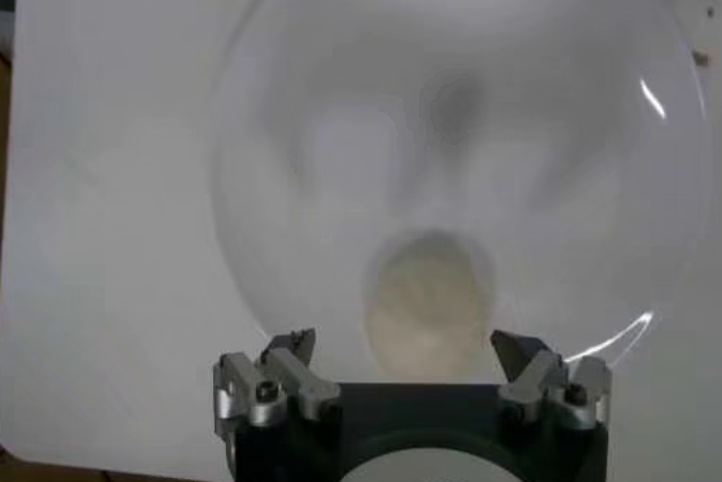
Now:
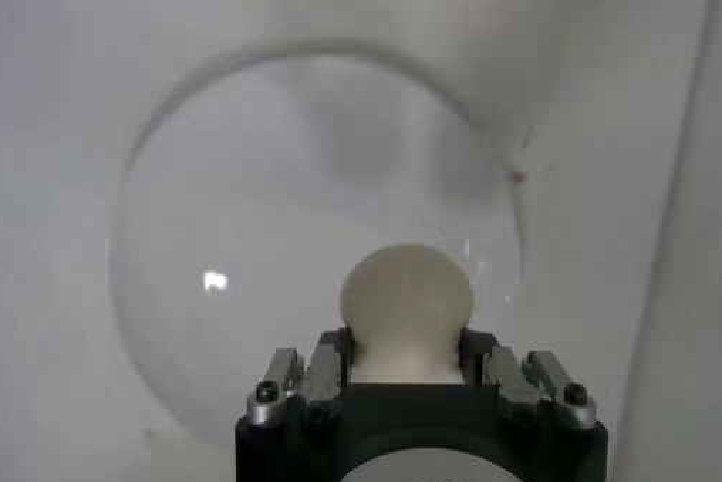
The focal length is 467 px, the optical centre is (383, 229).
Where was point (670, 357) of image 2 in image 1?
out of view
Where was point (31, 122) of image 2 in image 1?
[128, 61]
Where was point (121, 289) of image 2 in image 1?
[221, 239]
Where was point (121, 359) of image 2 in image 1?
[221, 314]
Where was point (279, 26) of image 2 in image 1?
out of view
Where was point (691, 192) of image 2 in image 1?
out of view
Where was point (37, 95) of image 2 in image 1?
[133, 32]
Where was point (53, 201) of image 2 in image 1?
[151, 145]
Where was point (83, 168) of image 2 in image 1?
[180, 109]
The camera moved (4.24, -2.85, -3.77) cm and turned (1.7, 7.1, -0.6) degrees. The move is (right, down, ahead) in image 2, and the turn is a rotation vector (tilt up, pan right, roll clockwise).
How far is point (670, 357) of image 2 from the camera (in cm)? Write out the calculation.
In image 1: out of view, so can't triangulate
Estimated depth ≈ 41.5 cm
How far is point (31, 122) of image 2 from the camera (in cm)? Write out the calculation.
In image 1: (128, 61)
Lens distortion: small
With the camera's turn undone = (128, 61) rotated by (-1.7, -7.1, 0.6) degrees = (52, 61)
Parallax in y = 61 − 122 = -61 px
Pixels from centre = 61 − 229 = -168 px
Depth = (focal length × move down − pixels from centre × move ahead) / parallax = (467 × (-2.85) − (-168) × (-3.77)) / (-61) = (-1330.95 − 633.36) / (-61) = -1964.31 / (-61) = 32.2 cm
